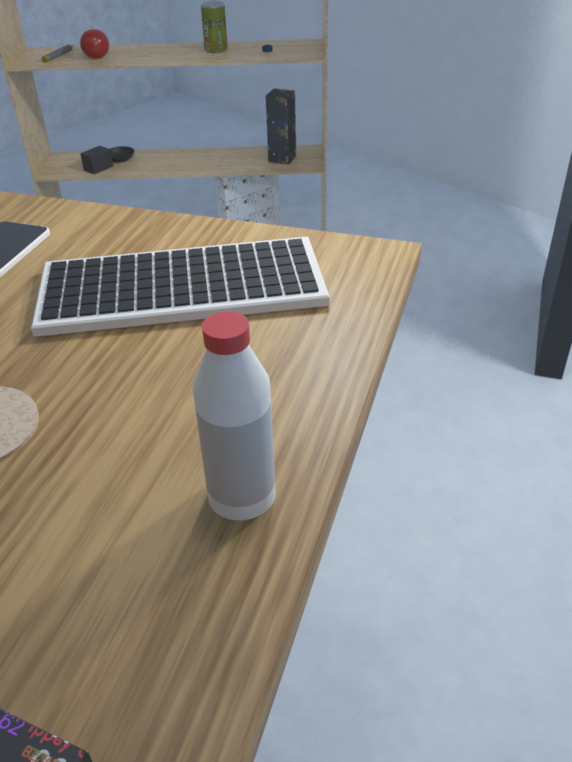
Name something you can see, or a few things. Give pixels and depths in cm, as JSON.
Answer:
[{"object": "keyboard", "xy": [177, 286], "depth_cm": 77.4}]

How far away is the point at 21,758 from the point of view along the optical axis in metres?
0.34

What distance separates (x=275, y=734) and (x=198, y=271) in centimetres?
84.5

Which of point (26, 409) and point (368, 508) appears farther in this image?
point (368, 508)

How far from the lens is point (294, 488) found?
1.879ft

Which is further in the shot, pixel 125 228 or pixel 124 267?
pixel 125 228

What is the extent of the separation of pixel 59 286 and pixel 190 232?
190 millimetres

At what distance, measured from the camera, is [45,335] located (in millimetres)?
739

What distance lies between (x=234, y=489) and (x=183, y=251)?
383 mm

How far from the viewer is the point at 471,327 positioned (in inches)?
83.75

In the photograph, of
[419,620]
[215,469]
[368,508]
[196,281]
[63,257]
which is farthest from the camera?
[368,508]

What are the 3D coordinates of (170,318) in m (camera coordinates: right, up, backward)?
(-0.117, 0.064, -0.746)

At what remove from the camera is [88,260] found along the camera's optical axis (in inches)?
32.32

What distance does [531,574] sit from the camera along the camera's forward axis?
1472 mm

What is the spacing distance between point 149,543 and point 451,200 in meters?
2.47

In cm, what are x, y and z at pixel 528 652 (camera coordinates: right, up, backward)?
(44.2, -49.6, -134.2)

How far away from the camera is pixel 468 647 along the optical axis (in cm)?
135.4

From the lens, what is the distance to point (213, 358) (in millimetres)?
472
